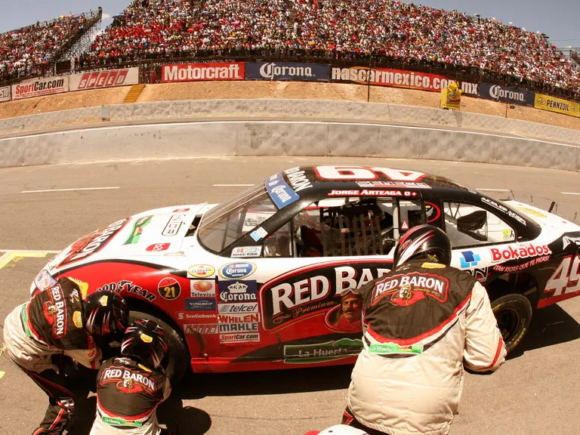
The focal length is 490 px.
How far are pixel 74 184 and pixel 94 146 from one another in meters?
3.07

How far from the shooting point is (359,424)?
235cm

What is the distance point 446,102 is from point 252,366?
20.6 meters

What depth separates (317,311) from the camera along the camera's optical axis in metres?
4.10

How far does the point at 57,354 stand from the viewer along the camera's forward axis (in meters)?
3.74

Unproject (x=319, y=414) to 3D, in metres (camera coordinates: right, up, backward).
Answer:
(0.24, -1.65, -4.10)

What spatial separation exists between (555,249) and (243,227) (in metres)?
3.02

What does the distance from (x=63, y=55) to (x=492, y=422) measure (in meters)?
33.1

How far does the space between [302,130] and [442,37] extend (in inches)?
952

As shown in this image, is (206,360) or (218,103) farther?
(218,103)

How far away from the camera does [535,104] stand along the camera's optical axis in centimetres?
2944

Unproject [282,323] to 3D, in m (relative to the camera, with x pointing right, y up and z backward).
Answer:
(-0.06, -0.88, -4.07)

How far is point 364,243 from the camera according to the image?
4.24m

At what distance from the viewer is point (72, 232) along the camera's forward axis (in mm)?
8317

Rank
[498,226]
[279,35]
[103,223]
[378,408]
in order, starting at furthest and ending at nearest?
[279,35]
[103,223]
[498,226]
[378,408]

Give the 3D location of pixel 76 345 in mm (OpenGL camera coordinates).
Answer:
(-1492, -895, -3436)

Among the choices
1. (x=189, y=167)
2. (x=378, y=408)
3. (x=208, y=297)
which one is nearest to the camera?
(x=378, y=408)

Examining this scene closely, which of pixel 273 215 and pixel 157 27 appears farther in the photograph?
pixel 157 27

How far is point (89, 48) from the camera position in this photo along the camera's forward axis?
31687 millimetres

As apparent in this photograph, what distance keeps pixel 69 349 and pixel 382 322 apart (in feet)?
7.70

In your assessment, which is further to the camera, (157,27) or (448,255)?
(157,27)

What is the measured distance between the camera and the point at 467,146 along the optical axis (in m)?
16.2

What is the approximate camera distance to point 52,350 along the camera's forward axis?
11.7 feet
